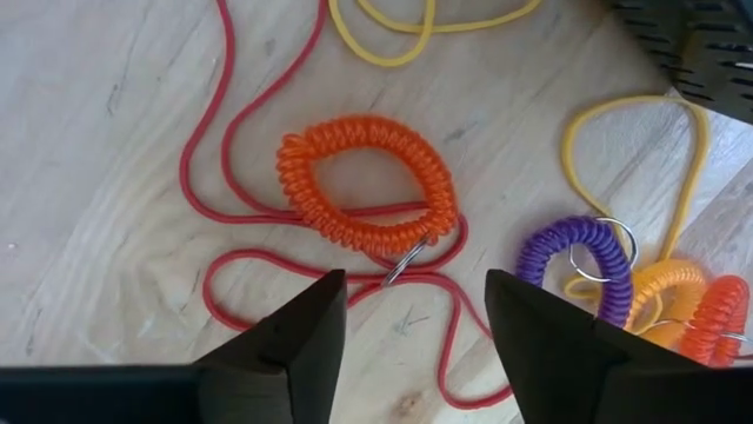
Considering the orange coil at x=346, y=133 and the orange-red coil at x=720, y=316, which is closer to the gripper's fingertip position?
orange coil
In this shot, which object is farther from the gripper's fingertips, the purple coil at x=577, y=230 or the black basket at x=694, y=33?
black basket
